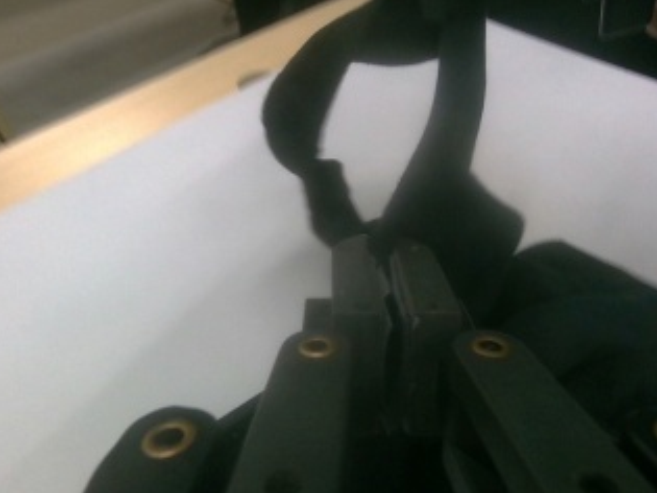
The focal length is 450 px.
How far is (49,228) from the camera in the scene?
0.992 ft

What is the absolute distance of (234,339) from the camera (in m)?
0.255

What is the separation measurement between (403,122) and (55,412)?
12.61 inches

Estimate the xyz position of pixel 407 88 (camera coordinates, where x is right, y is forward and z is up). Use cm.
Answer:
(7.4, 42.1, 14.7)

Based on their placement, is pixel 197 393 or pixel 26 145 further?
pixel 26 145

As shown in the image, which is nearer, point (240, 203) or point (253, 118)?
point (240, 203)

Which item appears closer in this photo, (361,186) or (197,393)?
(197,393)

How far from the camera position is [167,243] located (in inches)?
11.68

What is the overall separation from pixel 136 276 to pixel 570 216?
298 mm

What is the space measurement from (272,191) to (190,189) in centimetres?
5.9

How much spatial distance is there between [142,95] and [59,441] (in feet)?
1.090

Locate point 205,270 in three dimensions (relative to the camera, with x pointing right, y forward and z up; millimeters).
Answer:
(-77, 284, -15)

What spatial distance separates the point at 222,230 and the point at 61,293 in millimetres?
102

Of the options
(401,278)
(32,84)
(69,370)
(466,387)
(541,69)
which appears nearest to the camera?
(466,387)

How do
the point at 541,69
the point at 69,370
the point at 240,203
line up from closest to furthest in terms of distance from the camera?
the point at 69,370 < the point at 240,203 < the point at 541,69

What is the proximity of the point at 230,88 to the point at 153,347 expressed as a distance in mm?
295

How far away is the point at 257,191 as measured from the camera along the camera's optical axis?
330 millimetres

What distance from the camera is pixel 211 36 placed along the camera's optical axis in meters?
1.853

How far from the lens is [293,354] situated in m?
0.070

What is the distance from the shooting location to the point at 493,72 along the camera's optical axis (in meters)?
0.443

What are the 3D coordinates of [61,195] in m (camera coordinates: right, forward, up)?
(-0.190, 0.322, 0.036)

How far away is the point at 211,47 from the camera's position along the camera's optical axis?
1806mm

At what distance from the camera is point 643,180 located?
348 millimetres
